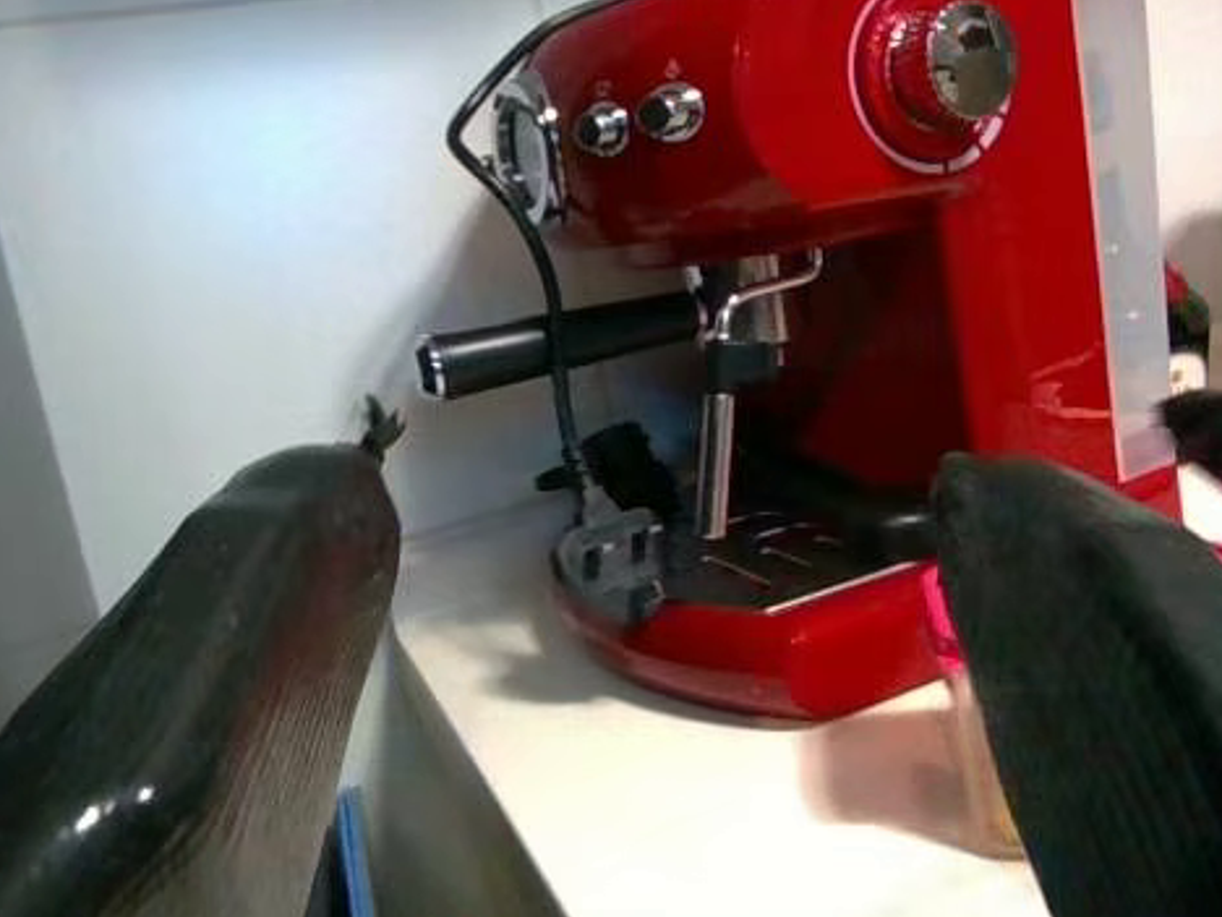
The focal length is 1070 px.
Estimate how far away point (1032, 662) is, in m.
0.081
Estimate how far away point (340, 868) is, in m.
0.509
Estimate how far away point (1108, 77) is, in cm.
44.3
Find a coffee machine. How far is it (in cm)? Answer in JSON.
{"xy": [881, 150], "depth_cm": 39.6}
